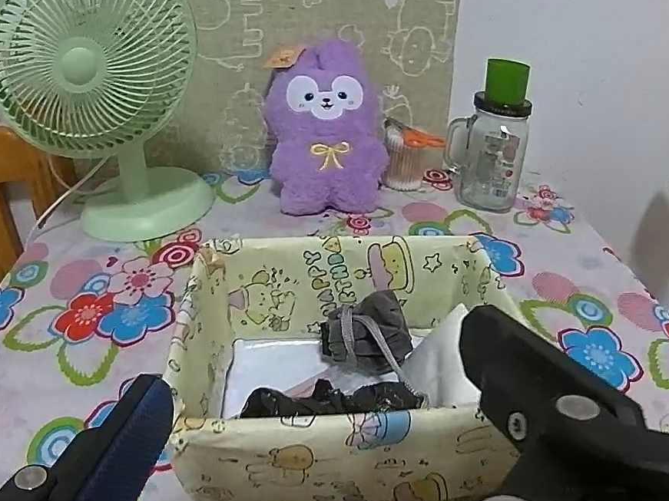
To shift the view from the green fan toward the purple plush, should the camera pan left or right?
Right
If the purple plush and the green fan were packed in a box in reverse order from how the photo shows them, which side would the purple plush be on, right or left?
Left
